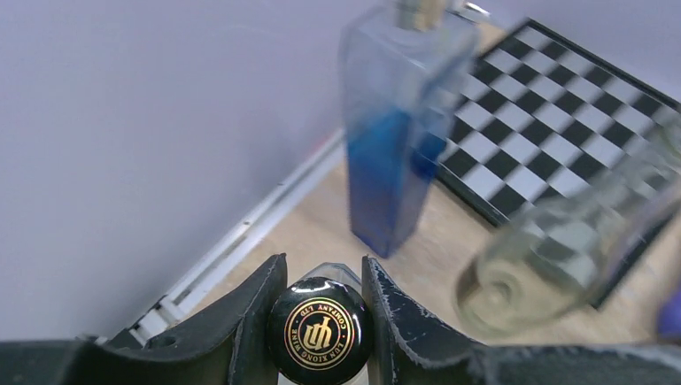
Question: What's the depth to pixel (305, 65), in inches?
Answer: 17.4 inches from the camera.

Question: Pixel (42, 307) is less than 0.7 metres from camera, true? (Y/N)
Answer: Y

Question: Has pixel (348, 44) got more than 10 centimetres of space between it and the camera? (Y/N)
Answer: Y

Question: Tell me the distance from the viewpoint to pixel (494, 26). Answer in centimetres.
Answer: Maybe 61.2 centimetres.

